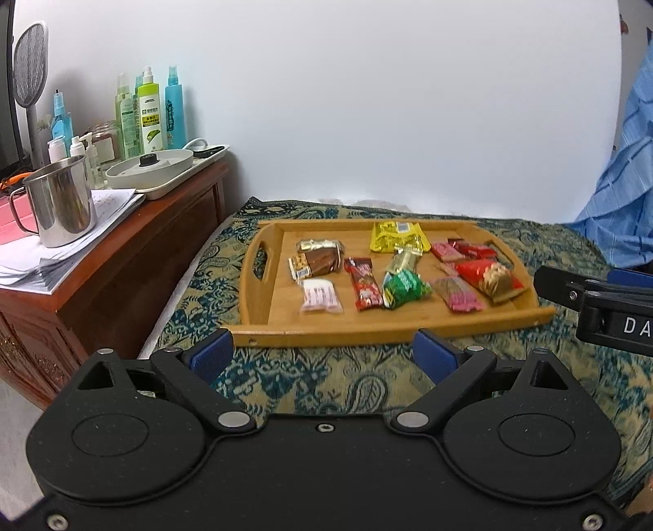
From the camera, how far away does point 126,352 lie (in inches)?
11.80

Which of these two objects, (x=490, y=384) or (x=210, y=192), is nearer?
(x=490, y=384)

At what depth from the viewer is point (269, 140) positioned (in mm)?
625

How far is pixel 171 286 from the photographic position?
41.7 cm

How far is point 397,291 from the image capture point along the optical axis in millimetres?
320

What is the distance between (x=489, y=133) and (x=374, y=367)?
1.919 ft

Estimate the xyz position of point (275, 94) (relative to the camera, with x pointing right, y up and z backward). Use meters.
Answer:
(-0.105, 0.344, -0.571)

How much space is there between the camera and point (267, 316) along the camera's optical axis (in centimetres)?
31.7

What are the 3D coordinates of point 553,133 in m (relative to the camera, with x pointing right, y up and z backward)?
(0.556, 0.303, -0.543)

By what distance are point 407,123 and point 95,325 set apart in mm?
642

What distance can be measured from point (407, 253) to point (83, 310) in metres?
0.392

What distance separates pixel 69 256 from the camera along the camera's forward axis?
9.18 inches

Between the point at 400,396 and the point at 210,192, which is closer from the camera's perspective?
the point at 400,396

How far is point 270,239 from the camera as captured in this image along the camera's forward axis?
434mm

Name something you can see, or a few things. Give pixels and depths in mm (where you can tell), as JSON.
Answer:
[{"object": "lidded pan", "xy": [149, 168], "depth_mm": 412}, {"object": "red peanut packet", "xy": [489, 277], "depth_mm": 322}, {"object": "steel mug", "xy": [57, 200]}, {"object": "pink wafer pack", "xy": [459, 295], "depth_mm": 310}, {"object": "wooden nightstand", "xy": [123, 253], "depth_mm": 286}, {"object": "wooden tray", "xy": [261, 302], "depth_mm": 322}]

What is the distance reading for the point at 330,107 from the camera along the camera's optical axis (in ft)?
1.907

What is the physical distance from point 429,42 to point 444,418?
2.190 feet
